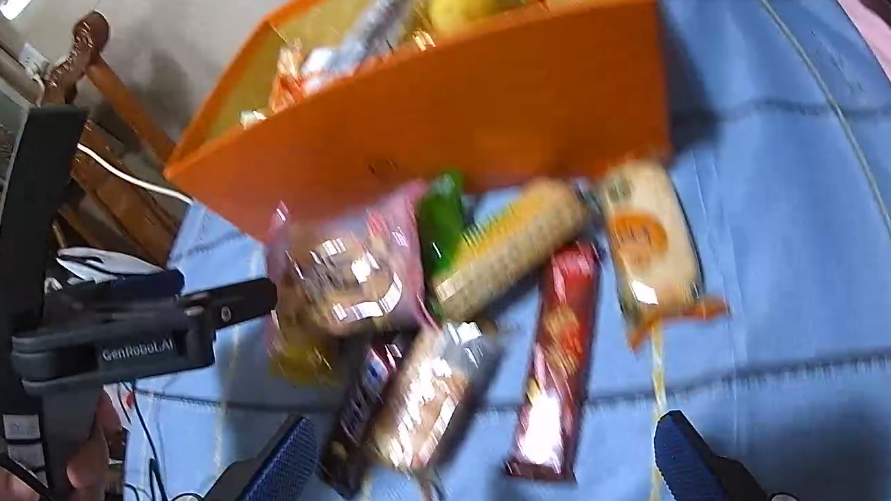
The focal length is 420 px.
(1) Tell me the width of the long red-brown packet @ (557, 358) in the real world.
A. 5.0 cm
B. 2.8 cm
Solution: B
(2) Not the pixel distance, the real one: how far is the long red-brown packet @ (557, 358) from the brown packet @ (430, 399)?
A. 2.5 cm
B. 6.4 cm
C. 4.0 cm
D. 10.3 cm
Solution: B
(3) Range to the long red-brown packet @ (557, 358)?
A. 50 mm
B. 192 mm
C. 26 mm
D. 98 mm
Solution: B
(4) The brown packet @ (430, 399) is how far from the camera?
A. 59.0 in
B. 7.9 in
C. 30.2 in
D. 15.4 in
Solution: B
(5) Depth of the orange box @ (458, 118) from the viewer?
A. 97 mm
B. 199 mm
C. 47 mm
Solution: B
